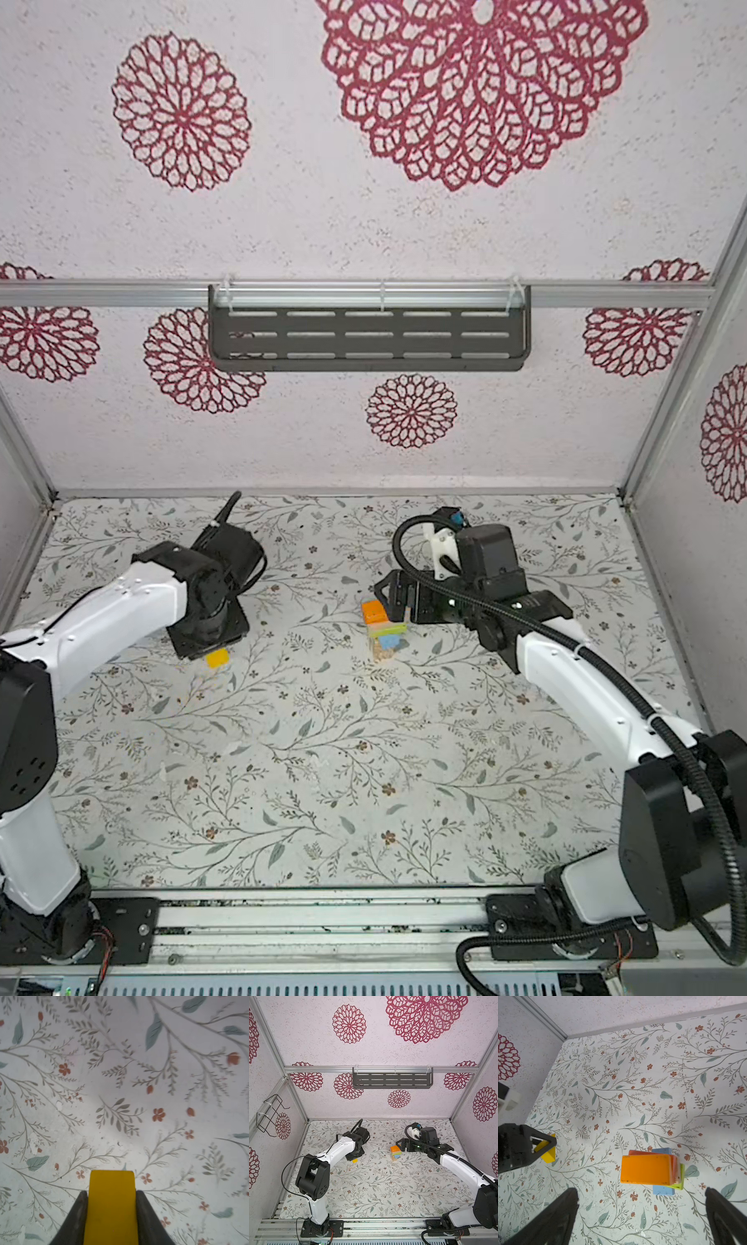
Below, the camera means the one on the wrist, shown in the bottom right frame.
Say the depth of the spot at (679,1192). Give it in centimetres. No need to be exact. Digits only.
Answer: 24
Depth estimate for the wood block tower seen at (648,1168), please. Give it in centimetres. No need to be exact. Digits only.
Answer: 15
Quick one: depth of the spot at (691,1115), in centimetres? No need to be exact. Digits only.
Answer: 27
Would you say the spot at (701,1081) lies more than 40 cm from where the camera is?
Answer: No.
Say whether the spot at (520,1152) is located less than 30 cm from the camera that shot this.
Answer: Yes.
